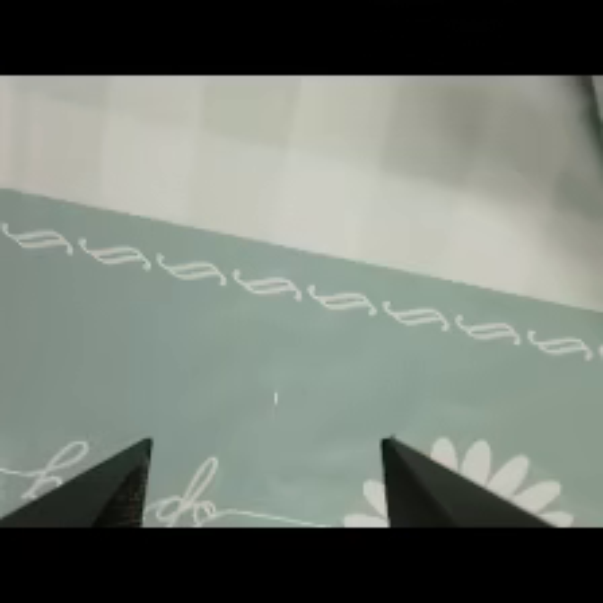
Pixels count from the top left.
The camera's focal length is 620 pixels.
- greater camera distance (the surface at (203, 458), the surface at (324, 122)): The surface at (203, 458).
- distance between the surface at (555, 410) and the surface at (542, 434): 0.014 m.
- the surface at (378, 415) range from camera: 0.302 m.
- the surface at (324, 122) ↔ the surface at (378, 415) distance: 0.139 m.
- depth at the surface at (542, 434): 0.304 m.
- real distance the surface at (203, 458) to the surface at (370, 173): 0.158 m.
